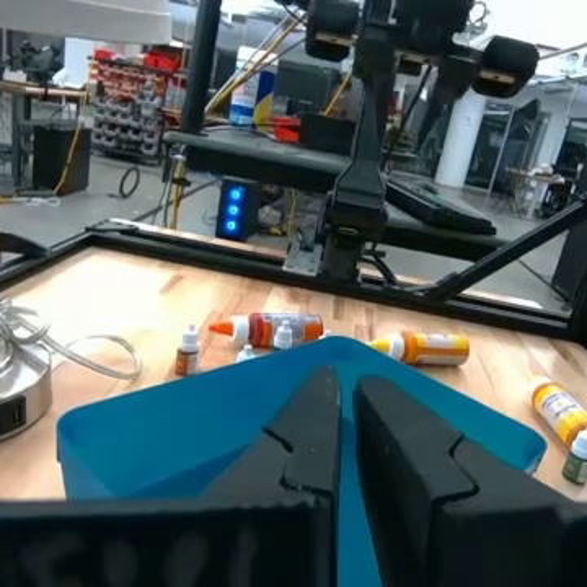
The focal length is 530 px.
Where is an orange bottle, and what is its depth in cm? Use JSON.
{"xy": [251, 328], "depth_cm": 59.9}
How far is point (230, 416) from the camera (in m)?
0.376
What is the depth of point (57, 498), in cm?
35.0
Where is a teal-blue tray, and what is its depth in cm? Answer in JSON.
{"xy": [149, 441], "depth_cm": 33.4}
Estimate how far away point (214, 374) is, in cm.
37.2
